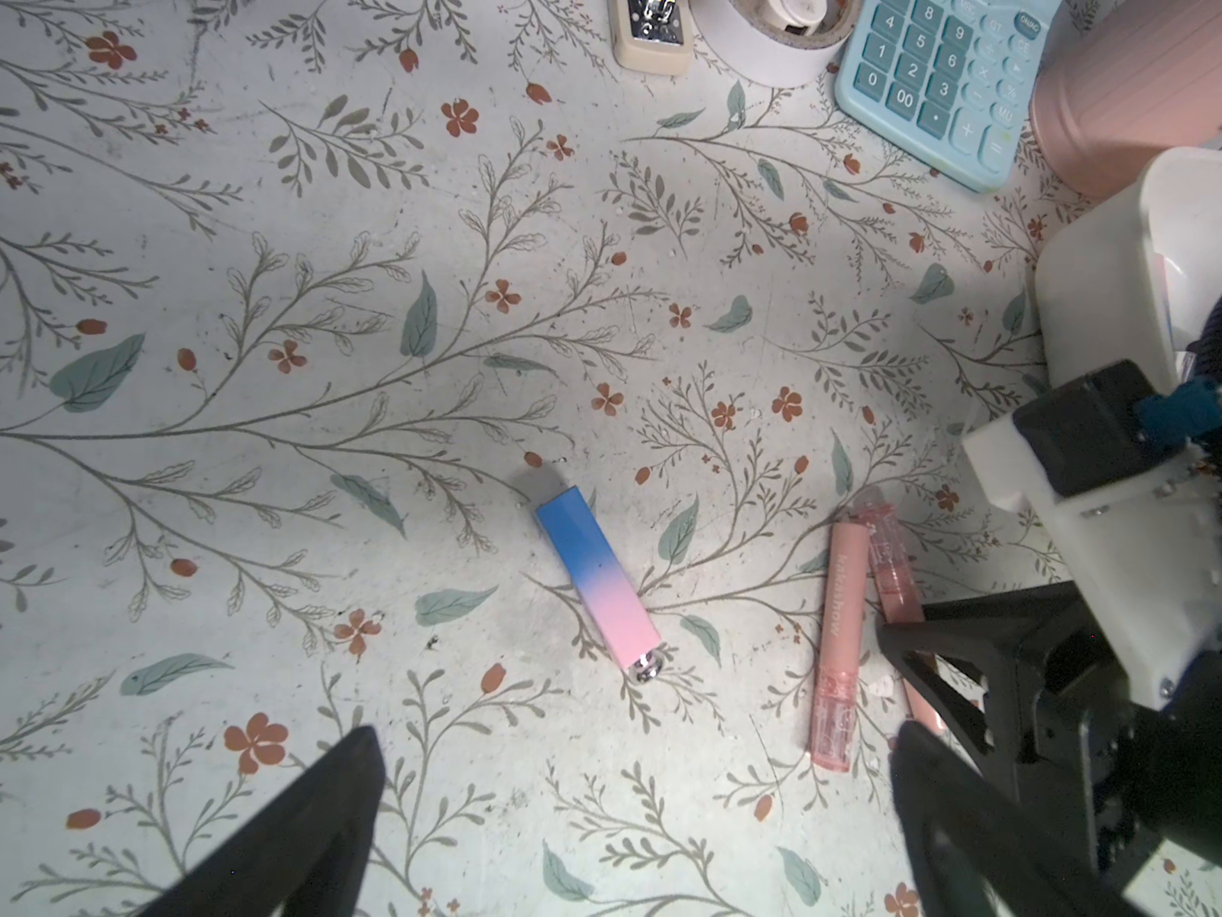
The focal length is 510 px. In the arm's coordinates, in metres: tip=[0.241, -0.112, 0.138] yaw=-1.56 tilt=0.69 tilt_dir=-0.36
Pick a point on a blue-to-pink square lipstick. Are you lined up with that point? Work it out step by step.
Blue-to-pink square lipstick: at (597, 583)
Going straight down, the gripper lands at: (547, 639)
Error right in the image ≈ 0.016 m
Error up in the image ≈ 0.022 m
Image right, in the arm's axes = (cos(yaw), sin(yaw)) = (cos(-1.56), sin(-1.56)) = (0.011, -1.000)
Image up, in the arm's axes = (-sin(yaw), cos(yaw)) = (1.000, 0.011)
Move = error right × image right + error up × image up = 0.016 × (0.011, -1.000) + 0.022 × (1.000, 0.011) = (0.022, -0.016) m
Target = tip + move = (0.241, -0.112) + (0.022, -0.016) = (0.263, -0.128) m
Distance to move = √(0.022² + (-0.016)²) = 0.027 m
Lined up (within 0.02 m)? 0.027 ≥ 0.02, so no
